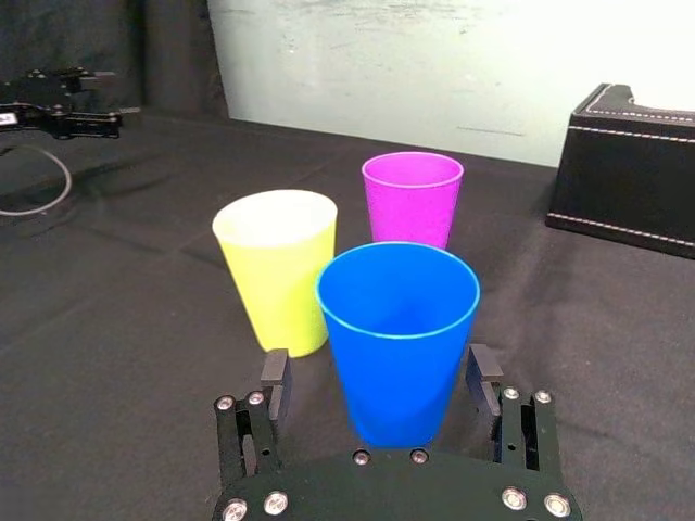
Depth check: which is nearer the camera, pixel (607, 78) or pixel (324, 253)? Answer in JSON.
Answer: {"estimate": "pixel (324, 253)"}
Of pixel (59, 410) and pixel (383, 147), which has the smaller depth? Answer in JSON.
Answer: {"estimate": "pixel (59, 410)"}
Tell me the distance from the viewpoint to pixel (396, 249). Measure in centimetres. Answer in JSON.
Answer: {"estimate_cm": 19.8}
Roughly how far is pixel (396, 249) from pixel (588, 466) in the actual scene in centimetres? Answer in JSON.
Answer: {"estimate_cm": 12.8}
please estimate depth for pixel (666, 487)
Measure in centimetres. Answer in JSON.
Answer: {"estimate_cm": 17.8}
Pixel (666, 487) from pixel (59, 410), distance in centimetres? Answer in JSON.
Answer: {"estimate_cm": 29.0}
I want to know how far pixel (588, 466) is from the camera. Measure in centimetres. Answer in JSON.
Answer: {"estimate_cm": 18.6}
